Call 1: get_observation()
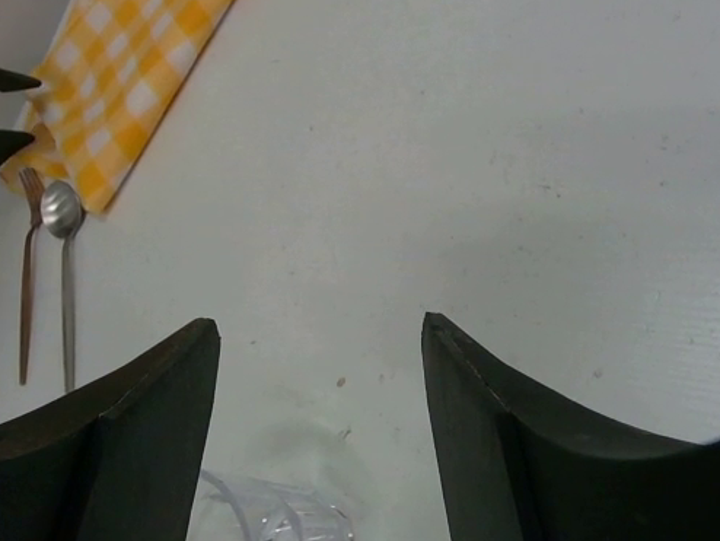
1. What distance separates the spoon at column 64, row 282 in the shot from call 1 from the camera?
Approximately 477 mm.
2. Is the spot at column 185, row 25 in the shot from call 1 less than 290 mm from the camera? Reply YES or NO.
NO.
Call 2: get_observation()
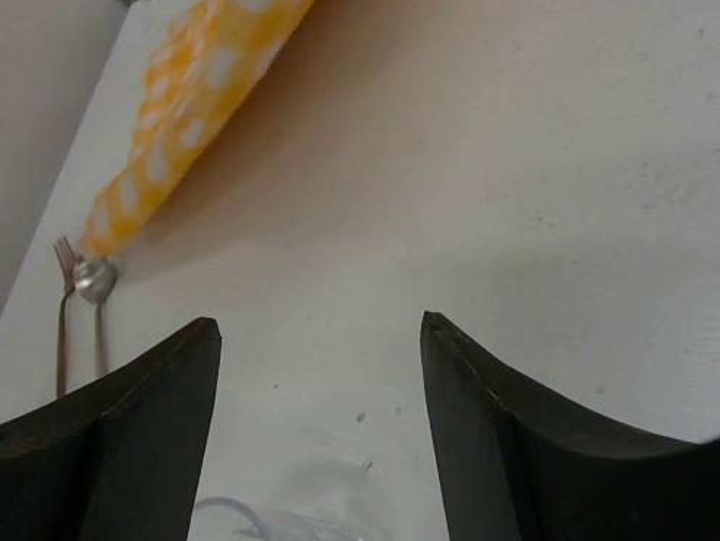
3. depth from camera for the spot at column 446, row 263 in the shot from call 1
Approximately 301 mm.
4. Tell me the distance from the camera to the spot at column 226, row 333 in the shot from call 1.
Approximately 366 mm.
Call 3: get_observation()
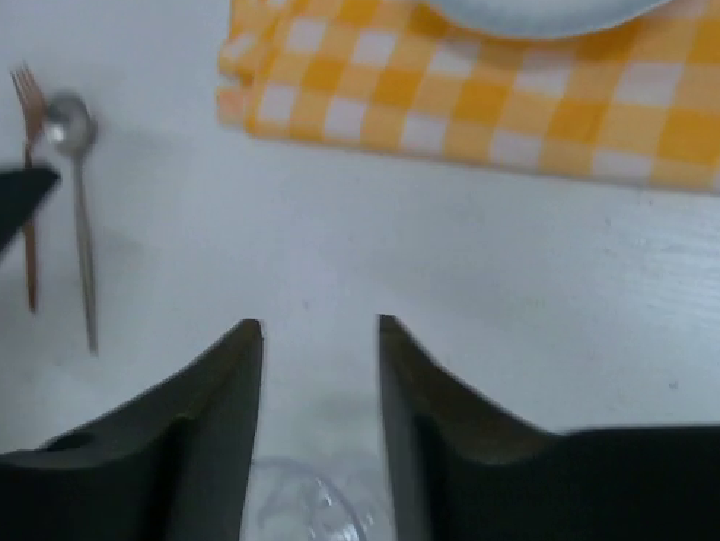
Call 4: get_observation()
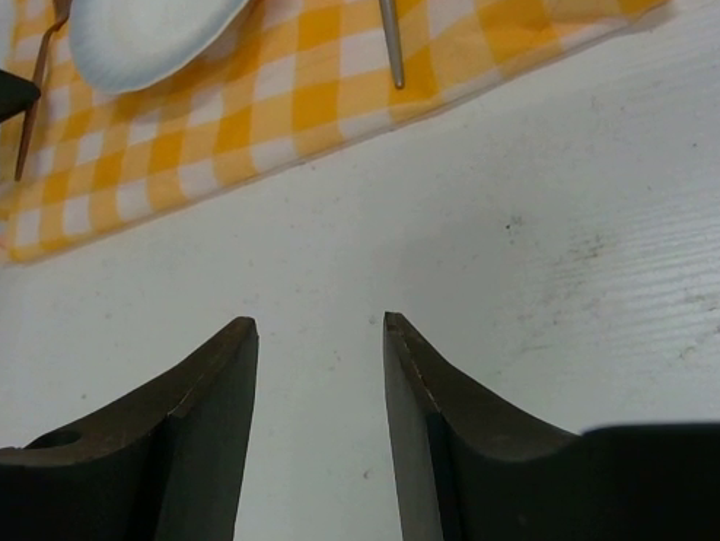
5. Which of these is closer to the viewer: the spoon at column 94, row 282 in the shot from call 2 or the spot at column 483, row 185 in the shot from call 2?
The spot at column 483, row 185 in the shot from call 2.
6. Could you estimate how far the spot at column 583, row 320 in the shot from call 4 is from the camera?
Approximately 209 mm.
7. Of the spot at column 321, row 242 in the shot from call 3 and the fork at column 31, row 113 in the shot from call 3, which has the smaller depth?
The spot at column 321, row 242 in the shot from call 3.
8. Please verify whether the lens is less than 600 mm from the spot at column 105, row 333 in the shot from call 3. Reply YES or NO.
YES.
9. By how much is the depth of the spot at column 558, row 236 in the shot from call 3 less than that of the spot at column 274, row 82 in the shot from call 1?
123 mm.
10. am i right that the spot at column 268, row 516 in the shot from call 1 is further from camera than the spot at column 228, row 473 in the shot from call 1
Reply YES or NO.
NO.
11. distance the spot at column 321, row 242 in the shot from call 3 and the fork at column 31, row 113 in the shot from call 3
Approximately 317 mm.
